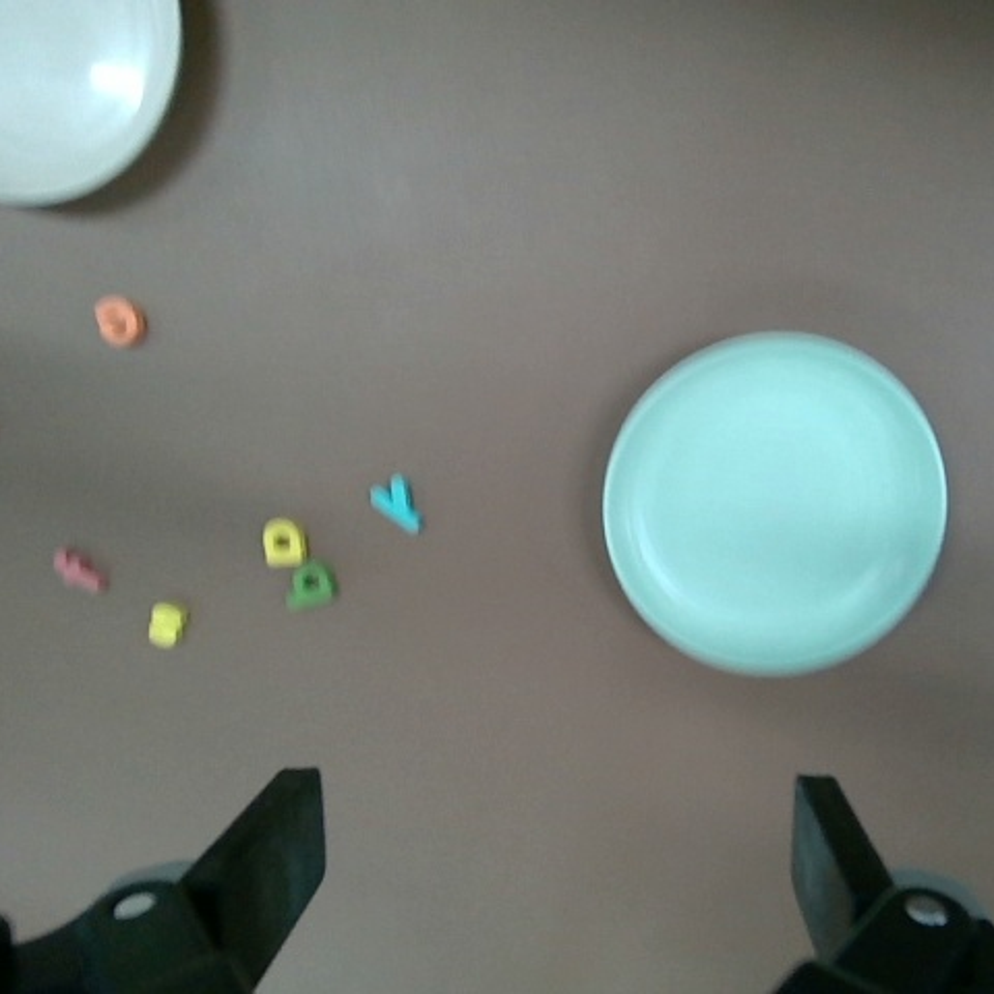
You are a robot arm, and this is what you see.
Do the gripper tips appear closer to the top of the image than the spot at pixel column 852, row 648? no
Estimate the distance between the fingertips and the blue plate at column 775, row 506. 13.5 in
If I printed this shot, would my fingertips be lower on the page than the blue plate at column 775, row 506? yes
